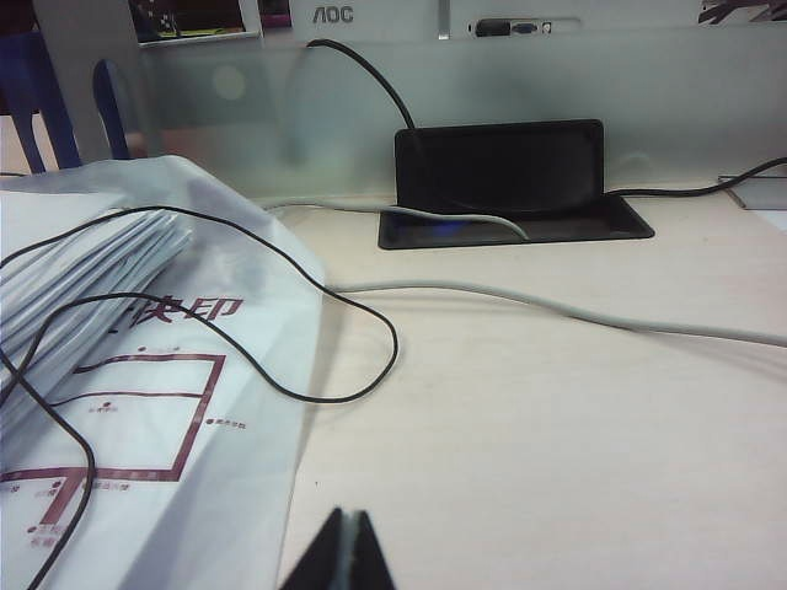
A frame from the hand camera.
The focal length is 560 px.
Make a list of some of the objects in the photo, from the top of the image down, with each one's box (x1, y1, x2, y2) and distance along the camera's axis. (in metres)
1. blue plastic chair: [0, 32, 130, 173]; 0.528 m
2. black electronic device: [379, 119, 653, 250]; 0.608 m
3. white plastic bag: [0, 156, 322, 590]; 0.291 m
4. thin black cable: [0, 349, 96, 590]; 0.291 m

